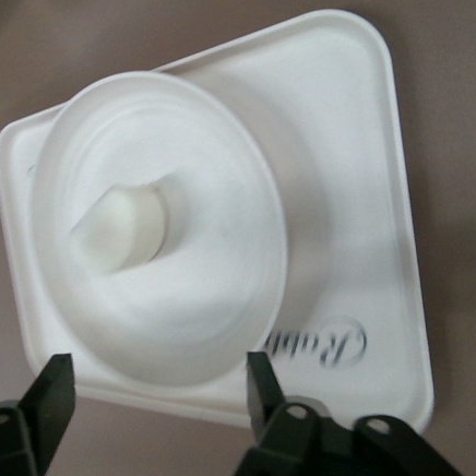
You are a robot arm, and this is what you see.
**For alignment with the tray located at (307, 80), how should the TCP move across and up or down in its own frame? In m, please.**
0.074 m right, 0.123 m up

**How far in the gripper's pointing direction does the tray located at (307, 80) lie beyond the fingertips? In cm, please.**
7.1 cm

